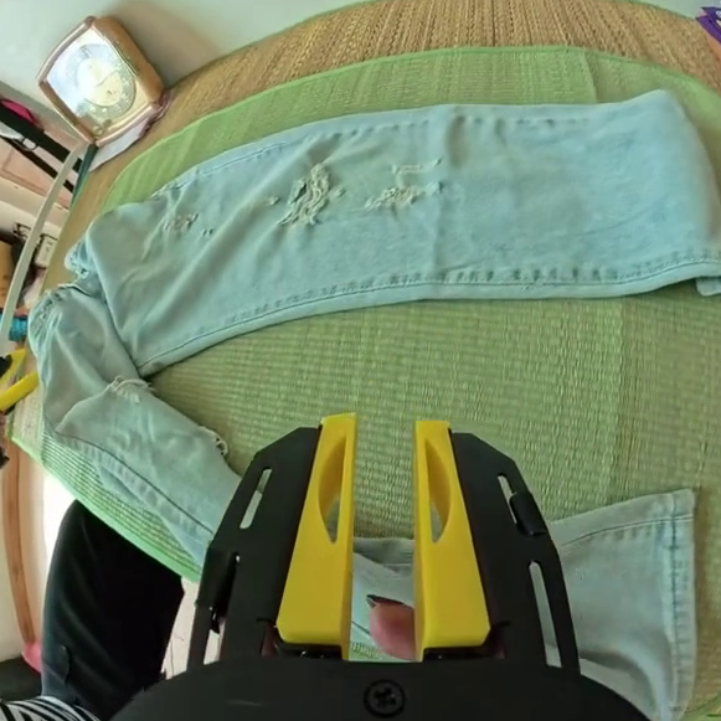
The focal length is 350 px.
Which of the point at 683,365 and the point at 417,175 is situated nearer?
the point at 683,365

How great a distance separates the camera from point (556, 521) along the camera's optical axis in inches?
6.95

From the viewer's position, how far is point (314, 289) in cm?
29.7

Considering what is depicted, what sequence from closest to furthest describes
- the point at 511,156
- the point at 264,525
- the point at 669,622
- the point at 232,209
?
the point at 264,525, the point at 669,622, the point at 511,156, the point at 232,209

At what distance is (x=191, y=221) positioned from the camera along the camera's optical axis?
409 millimetres

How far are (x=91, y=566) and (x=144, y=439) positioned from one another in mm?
281

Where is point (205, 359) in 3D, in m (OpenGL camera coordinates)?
(-0.157, 0.006, -0.337)

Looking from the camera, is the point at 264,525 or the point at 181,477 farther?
the point at 181,477

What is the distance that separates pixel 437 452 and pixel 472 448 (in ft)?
0.036

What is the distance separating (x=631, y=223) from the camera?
8.04 inches

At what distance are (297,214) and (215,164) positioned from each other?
20.6 cm

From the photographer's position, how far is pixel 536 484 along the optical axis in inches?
7.51

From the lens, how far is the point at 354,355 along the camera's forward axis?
0.268 m

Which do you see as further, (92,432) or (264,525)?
(92,432)

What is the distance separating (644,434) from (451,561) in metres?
0.193

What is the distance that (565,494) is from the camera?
7.16 inches

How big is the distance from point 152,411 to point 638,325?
41.3 centimetres

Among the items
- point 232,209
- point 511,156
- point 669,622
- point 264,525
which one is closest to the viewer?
point 264,525

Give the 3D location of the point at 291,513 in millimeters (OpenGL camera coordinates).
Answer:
(-17, -36, -77)

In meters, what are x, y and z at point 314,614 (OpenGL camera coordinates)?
(-0.010, -0.048, -0.054)

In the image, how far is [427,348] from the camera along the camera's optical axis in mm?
246

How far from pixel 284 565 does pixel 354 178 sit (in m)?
0.335

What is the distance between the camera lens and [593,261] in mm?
209
